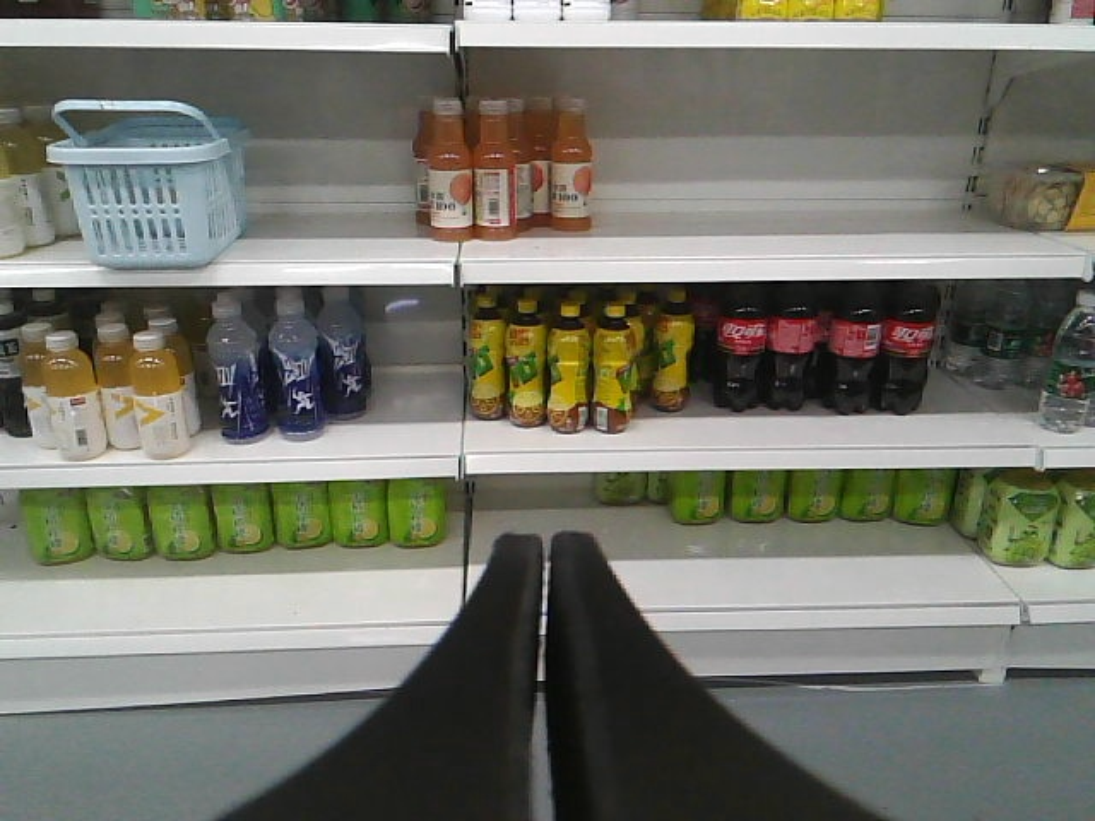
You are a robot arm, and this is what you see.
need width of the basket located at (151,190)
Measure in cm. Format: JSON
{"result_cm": 23.2}
